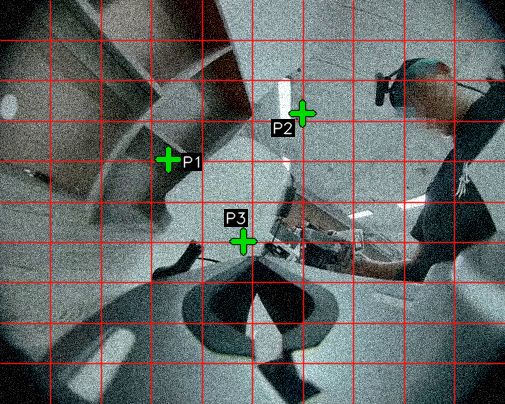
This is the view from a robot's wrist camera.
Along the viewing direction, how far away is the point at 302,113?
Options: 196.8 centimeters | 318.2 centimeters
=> 196.8 centimeters
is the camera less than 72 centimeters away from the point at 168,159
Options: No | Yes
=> Yes
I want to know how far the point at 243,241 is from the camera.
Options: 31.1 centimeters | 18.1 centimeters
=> 18.1 centimeters
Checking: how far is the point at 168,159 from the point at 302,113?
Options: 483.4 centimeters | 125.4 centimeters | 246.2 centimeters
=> 246.2 centimeters
